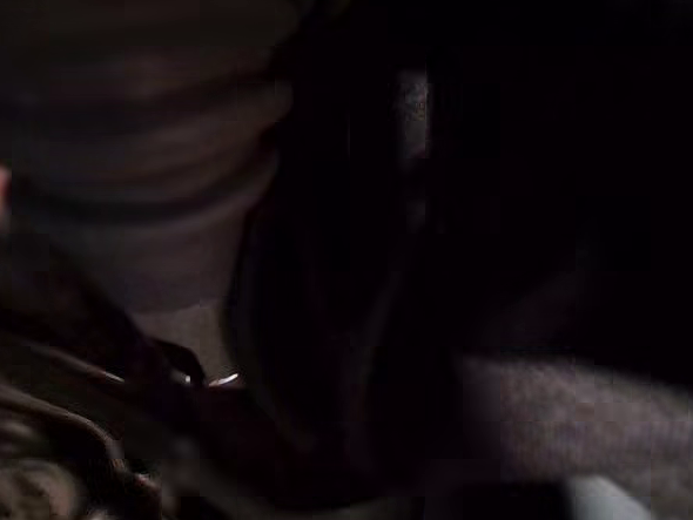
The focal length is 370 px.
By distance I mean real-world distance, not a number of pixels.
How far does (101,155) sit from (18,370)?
9.3 cm

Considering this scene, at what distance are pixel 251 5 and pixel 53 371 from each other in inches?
3.94

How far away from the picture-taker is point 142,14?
0.054 metres

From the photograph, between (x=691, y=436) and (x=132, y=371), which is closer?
(x=691, y=436)

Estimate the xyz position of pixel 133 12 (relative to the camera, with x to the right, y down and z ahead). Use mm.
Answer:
(-31, -37, 55)

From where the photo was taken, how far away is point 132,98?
0.060 meters

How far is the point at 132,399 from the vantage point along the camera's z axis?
8.5 cm

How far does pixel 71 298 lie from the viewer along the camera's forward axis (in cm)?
10.9

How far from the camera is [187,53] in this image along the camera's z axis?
0.198 feet

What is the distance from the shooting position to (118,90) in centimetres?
6.0

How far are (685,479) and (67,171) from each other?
4.40 inches

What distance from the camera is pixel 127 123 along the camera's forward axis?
2.44 inches

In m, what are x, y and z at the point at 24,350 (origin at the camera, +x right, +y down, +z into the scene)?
(-0.103, 0.029, 0.114)

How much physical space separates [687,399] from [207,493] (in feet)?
0.344

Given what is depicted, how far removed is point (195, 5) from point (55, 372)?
0.095 m

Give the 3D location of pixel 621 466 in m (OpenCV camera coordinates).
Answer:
(0.042, 0.031, 0.057)

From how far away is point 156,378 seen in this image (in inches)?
3.52

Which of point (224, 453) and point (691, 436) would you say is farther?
point (224, 453)

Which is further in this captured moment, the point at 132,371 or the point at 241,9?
the point at 132,371

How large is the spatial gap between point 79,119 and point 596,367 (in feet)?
0.307

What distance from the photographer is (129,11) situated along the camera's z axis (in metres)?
0.055
